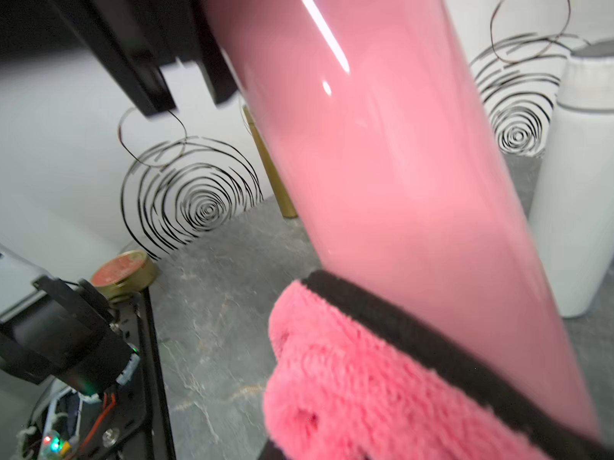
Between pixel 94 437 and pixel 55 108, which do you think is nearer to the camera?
pixel 94 437

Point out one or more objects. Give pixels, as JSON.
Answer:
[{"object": "cloth", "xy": [340, 378]}]

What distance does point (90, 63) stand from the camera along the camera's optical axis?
483 millimetres

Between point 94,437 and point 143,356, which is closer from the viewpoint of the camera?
point 94,437

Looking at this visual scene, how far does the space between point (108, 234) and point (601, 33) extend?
0.958 metres

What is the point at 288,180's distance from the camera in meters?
0.087

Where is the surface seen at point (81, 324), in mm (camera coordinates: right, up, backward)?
(-241, -95, -293)

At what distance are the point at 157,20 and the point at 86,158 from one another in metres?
0.600

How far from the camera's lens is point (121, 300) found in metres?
0.493

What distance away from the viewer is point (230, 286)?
1.460ft

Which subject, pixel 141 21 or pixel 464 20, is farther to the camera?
pixel 464 20

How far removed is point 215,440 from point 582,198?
38.6cm

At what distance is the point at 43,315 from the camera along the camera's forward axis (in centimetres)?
27.2

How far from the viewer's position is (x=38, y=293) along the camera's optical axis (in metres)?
0.275

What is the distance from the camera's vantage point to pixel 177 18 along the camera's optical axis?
0.227 feet

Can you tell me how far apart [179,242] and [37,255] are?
242mm

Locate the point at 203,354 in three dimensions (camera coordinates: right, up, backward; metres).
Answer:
(-0.137, -0.156, -0.355)

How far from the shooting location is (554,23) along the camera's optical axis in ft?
1.349
